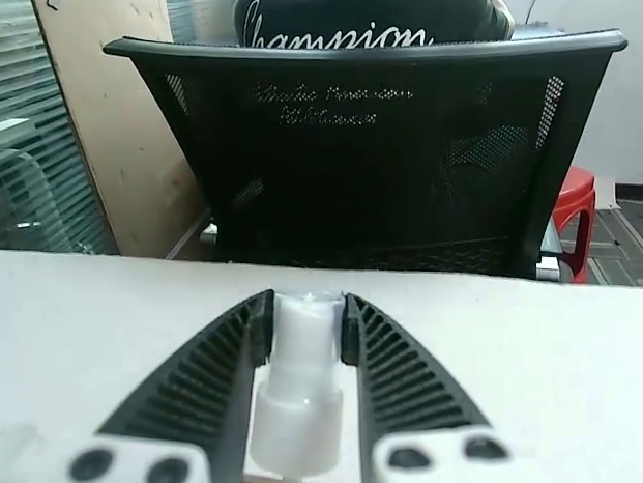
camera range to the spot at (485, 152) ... 466 mm
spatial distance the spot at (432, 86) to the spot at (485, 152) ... 105 mm
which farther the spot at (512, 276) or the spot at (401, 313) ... The spot at (512, 276)
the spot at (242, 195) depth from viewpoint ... 592 mm
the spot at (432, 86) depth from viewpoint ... 399 mm
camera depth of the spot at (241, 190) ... 585 mm
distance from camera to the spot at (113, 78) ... 1057 mm
